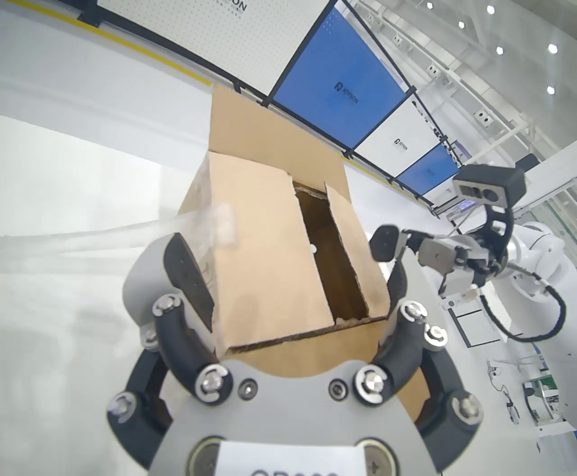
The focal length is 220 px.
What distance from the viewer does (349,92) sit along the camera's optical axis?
235.1 centimetres

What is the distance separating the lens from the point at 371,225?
247.5 centimetres

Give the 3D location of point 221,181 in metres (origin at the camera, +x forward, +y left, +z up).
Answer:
(0.251, 0.085, 0.067)

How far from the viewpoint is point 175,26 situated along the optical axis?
1535 mm

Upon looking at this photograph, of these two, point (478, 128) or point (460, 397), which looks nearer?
point (460, 397)

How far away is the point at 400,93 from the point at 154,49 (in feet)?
8.323

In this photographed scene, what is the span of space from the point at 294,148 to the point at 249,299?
285mm

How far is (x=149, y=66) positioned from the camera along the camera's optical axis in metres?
1.481

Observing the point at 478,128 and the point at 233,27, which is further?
the point at 478,128

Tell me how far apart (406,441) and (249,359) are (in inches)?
5.88

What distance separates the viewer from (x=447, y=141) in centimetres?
327.0

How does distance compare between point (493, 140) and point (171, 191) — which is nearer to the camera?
point (171, 191)

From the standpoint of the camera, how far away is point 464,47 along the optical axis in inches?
177.77

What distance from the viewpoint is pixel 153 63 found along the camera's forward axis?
5.015 ft

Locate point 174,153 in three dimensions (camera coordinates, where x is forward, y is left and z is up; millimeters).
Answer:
(1243, 703, 499)

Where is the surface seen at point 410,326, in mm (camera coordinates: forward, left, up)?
(79, -43, -33)

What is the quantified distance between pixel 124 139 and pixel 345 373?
4.850ft

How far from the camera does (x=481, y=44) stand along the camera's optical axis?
4355mm

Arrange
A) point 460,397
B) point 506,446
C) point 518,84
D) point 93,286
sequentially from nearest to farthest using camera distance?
1. point 460,397
2. point 93,286
3. point 506,446
4. point 518,84

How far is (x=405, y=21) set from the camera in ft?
14.333

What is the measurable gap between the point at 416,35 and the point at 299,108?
4.661 m

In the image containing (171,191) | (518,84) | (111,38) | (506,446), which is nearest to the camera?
(171,191)

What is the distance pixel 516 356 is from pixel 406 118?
4307 millimetres
